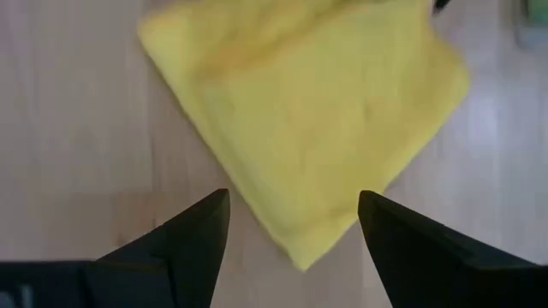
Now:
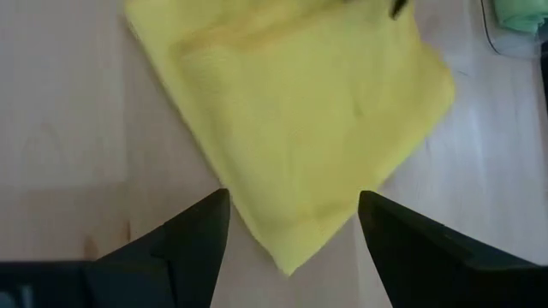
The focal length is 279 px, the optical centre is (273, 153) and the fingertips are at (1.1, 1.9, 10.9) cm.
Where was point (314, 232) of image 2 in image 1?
[326, 228]
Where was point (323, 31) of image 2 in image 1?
[331, 37]
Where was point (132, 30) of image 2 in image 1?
[150, 56]
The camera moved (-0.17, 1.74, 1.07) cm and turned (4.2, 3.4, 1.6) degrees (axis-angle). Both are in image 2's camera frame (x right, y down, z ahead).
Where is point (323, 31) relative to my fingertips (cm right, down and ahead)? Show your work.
Match in image 1: (331, 37)
Lens distortion: small
With the camera's turn undone = (331, 37) rotated by (-4.2, -3.4, -1.6) degrees = (310, 60)
Parallax in y = 60 - 31 = 29 px
Pixels from centre = 60 - 153 = -93 px
Depth = (focal length * move down - pixels from centre * move ahead) / parallax = (279 * 1.74 - (-93) * 1.07) / 29 = (485.46 - (-99.51)) / 29 = 584.97 / 29 = 20.2 cm
Right of the camera = (x - centre x) * depth / focal length = (323 - 273) * 20.2 / 279 = 3.6 cm
Down from the camera = (y - centre y) * depth / focal length = (31 - 153) * 20.2 / 279 = -8.8 cm
From the fingertips = (right, down, depth) - fingertips = (3.6, -8.8, 20.2) - (1.1, 1.9, 10.9) = (2.5, -10.7, 9.3) cm
Between the fingers? no
